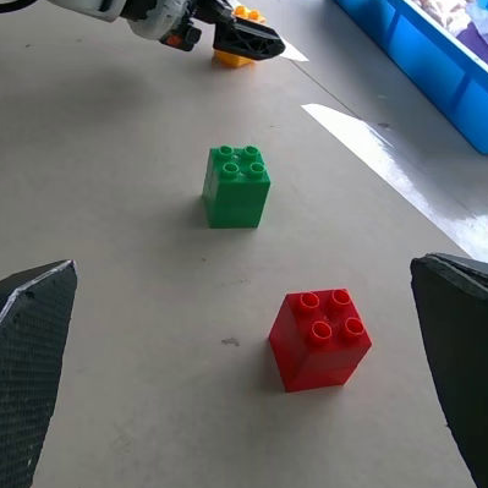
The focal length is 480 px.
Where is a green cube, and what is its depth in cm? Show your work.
Pixel: (237, 184)
Endpoints: (236, 148), (236, 226)
Size in the image = 226 − 148 = 78 px
Real size ≈ 4.6 cm
Depth = focal length × real size / size in the image = 480 × 4.6 / 78 = 28.3 cm
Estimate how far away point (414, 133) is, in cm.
39.8
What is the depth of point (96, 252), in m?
0.263
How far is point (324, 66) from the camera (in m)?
0.458
